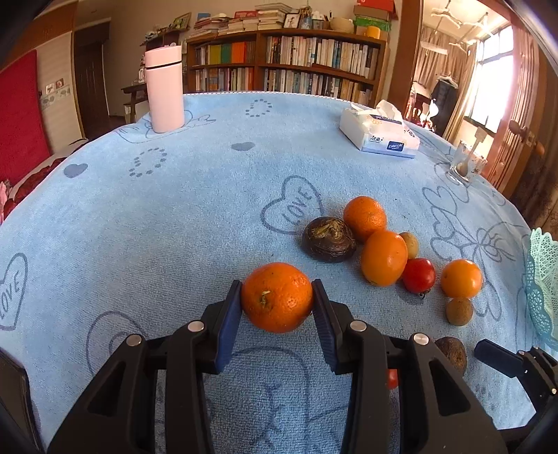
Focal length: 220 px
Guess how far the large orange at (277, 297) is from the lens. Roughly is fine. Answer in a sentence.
Along the camera's viewing axis, the large orange at (277, 297) is 97 mm out.
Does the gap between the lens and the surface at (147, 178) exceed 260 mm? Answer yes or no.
No.
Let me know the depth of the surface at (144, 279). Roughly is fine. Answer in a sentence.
The distance between the lens and the surface at (144, 279) is 130 mm.
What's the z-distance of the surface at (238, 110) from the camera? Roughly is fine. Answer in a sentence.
From the lens, the surface at (238, 110) is about 364 mm away.
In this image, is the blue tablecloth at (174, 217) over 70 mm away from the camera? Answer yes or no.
Yes.
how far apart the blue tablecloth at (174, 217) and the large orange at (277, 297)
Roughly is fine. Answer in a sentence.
As the crow flies, the blue tablecloth at (174, 217) to the large orange at (277, 297) is 125 mm.
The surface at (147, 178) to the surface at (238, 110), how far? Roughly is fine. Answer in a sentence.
The 3D distance between the surface at (147, 178) and the surface at (238, 110) comes to 250 mm.
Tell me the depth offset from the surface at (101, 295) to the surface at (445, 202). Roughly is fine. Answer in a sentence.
How much farther the surface at (445, 202) is than the surface at (101, 295) from the camera: 117 mm.
